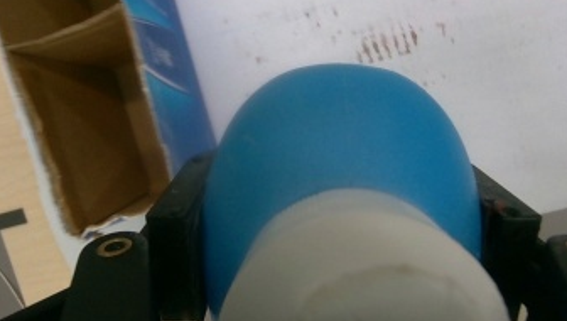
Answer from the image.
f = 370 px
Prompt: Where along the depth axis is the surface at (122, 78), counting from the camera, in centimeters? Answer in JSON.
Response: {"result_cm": 43.4}

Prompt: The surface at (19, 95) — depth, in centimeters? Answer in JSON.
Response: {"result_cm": 27.8}

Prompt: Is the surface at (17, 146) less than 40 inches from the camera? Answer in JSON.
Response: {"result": true}

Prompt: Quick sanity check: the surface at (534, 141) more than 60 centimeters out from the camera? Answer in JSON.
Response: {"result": false}

